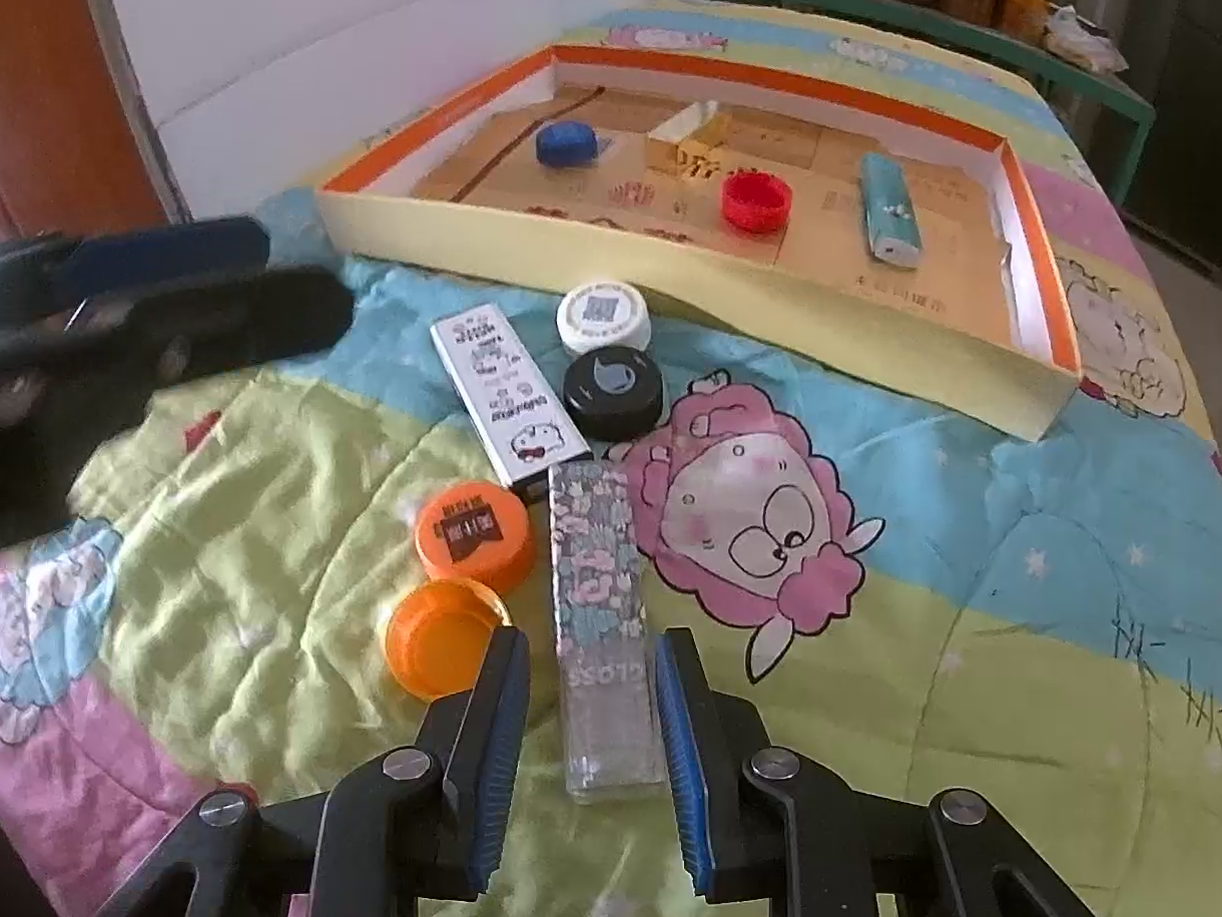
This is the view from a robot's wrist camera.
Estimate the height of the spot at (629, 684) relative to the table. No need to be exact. Approx. 2 centimeters
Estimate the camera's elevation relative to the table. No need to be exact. Approx. 14 centimeters
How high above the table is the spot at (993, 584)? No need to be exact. Approx. 0 centimeters
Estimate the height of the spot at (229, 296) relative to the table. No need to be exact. Approx. 9 centimeters
